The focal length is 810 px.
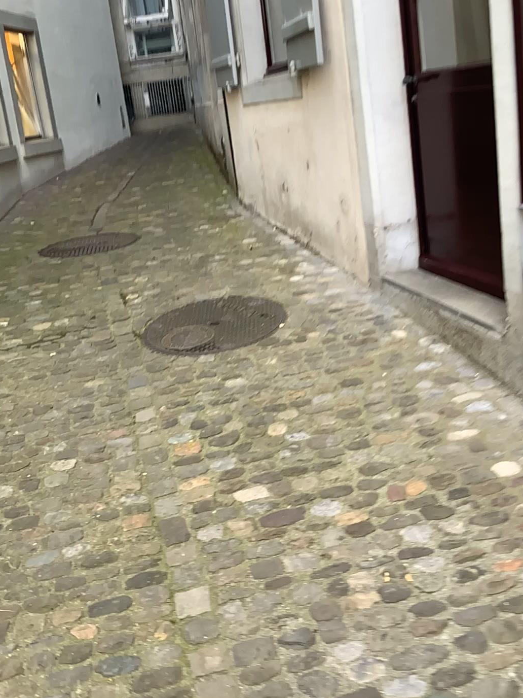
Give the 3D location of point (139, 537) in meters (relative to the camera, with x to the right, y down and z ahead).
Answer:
(-0.36, 0.55, 2.39)

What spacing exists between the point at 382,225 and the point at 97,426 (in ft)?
5.65

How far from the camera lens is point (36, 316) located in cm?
432

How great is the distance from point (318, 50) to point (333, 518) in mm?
2687

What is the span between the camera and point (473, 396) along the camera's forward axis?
2.86 m

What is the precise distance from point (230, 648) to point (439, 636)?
0.49m

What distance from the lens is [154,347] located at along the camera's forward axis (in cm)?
370

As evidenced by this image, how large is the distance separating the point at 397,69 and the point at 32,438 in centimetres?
228

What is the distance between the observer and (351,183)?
4.01 m

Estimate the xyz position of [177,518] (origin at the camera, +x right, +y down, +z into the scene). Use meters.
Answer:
(-0.25, 0.51, 2.45)

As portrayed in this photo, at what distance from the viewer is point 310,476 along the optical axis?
2.56m

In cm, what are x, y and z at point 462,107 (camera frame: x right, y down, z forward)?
(83, -99, 331)

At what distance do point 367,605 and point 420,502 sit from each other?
44 cm

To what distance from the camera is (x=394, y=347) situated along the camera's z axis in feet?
11.0

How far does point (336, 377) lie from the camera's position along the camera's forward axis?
3.15 m

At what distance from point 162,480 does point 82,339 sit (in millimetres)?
1451

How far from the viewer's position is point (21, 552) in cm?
240

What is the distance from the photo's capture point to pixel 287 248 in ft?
16.2
